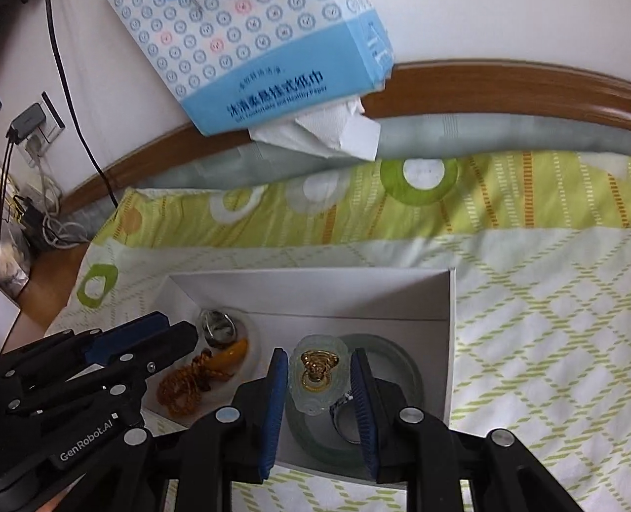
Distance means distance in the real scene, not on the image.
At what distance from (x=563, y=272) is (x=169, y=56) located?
304 millimetres

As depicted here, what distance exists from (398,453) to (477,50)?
0.855ft

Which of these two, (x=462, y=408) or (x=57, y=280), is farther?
(x=57, y=280)

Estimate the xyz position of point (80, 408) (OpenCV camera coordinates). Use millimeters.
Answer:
(-86, 53, 75)

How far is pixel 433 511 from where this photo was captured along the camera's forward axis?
39 mm

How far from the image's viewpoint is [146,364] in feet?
0.390

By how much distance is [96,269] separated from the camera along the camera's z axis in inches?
12.25

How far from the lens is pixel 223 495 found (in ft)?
0.150

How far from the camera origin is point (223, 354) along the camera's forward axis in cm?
17.1

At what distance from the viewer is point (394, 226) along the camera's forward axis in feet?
0.723

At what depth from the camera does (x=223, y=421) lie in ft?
0.222

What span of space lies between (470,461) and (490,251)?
153 millimetres

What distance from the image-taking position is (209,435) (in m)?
0.062

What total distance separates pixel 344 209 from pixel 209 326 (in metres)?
0.140

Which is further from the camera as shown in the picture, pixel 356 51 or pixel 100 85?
pixel 100 85

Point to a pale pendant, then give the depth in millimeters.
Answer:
[318,375], 121 millimeters

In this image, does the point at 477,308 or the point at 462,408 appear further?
the point at 477,308

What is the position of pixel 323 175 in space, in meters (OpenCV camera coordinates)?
(0.007, -0.074, 0.272)
